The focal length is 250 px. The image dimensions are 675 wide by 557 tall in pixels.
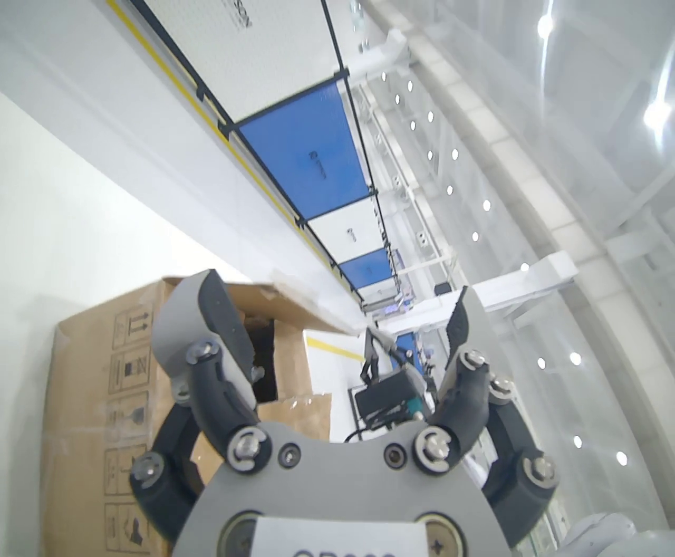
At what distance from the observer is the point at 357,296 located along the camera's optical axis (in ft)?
19.349

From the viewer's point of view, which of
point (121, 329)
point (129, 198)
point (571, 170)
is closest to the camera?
point (121, 329)

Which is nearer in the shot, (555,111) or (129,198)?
(129,198)

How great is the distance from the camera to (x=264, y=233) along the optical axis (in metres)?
2.335

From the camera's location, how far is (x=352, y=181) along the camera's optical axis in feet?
9.617

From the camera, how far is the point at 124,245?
0.362m

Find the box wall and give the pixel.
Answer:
(95, 378)

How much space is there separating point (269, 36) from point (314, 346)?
263.4 cm

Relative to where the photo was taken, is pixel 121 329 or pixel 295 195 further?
pixel 295 195

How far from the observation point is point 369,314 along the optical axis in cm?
654.3

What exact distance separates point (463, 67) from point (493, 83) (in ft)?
3.158

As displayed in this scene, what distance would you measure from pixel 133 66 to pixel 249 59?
0.784m

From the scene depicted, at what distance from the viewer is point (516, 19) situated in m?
3.828

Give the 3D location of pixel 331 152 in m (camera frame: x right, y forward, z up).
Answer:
(-0.123, 2.553, 1.290)

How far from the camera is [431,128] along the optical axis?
671.9 cm

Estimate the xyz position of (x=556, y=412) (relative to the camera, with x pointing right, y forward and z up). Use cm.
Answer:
(477.1, 531.2, -300.5)

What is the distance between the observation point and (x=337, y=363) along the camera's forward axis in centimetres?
319.3

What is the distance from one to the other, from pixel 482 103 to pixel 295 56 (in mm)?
5509
